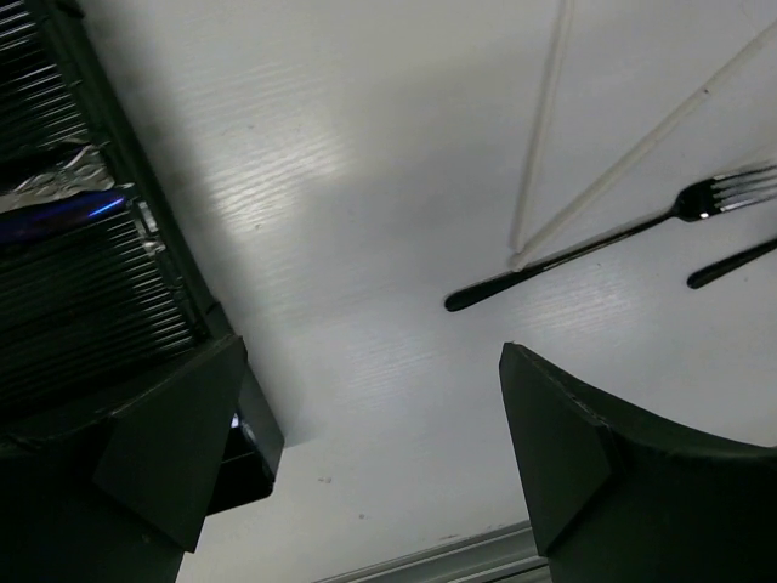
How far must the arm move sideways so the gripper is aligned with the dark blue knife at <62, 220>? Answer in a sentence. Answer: Relative to the jaws, the side-to-side position of the dark blue knife at <62, 220> is 6.9 in left.
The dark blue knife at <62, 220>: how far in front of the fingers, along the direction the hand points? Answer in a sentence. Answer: The axial distance from the jaws to the dark blue knife at <62, 220> is 4.5 in.
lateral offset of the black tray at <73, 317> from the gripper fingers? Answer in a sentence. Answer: Lining my fingers up with the black tray at <73, 317> takes a sideways move of 7.2 in left.
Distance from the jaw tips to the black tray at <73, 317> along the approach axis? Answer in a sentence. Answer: To be level with the black tray at <73, 317>, the gripper must still advance 3.4 in.
